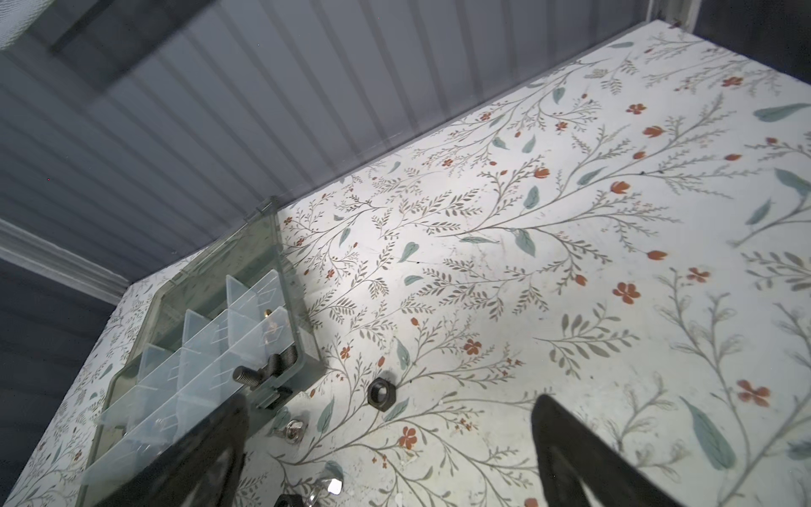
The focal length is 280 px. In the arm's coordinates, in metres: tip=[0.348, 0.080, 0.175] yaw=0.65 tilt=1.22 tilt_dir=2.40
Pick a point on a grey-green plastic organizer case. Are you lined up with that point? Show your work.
Grey-green plastic organizer case: at (226, 315)
Spot straight below the gripper: (491, 468)
Offset right in the image ≈ -0.281 m
Offset up in the image ≈ 0.148 m
Image right, in the arm's axes = (cos(yaw), sin(yaw)) = (cos(0.65), sin(0.65)) = (0.796, 0.605)
Image up, in the arm's axes = (-sin(yaw), cos(yaw)) = (-0.605, 0.796)
Move = offset right × image right + offset up × image up = -0.281 × (0.796, 0.605) + 0.148 × (-0.605, 0.796) = (-0.313, -0.052) m
New position = tip + move = (0.348, 0.080) + (-0.313, -0.052) = (0.035, 0.028) m
Length of the move = √((-0.313)² + (-0.052)²) = 0.317 m
Lined up (within 0.02 m)? 0.317 ≥ 0.02, so no
